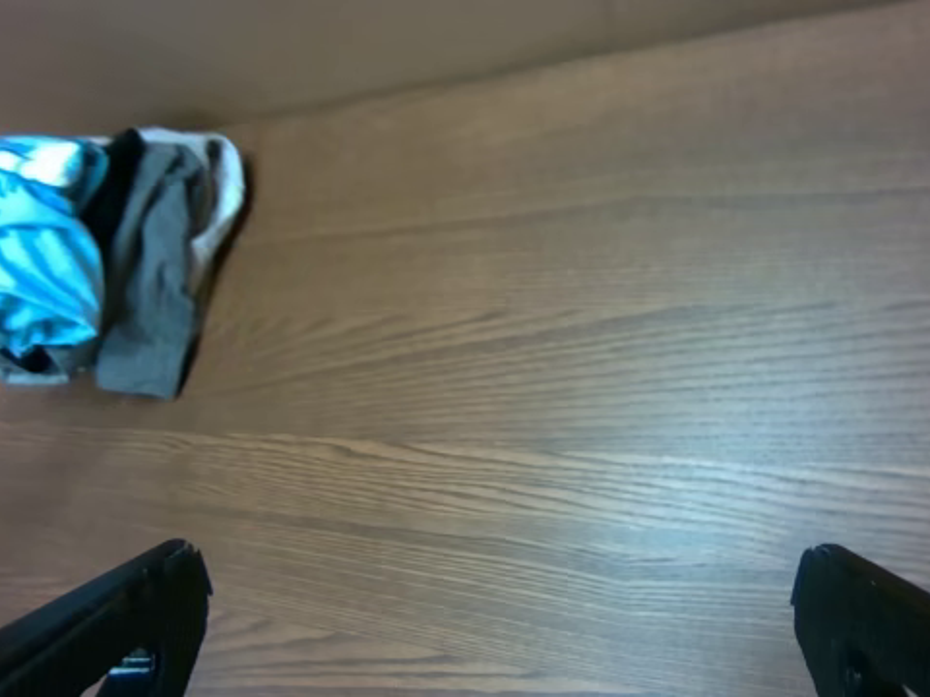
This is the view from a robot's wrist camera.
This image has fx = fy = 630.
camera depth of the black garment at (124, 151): 61.9 centimeters
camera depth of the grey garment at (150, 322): 63.6 centimeters
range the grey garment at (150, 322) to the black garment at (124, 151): 17.0 centimeters
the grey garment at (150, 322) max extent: 25.6 centimeters
